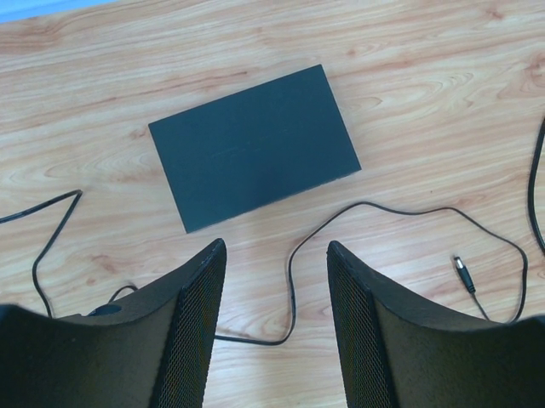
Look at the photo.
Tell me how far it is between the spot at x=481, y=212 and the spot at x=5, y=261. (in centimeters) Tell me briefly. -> About 43.9 centimetres.
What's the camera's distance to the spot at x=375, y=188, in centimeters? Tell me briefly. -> The spot at x=375, y=188 sits about 30.9 centimetres away.
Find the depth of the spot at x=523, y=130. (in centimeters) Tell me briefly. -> Depth: 31.6 centimetres.
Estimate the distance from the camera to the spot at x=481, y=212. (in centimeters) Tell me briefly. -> 31.0 centimetres, roughly.
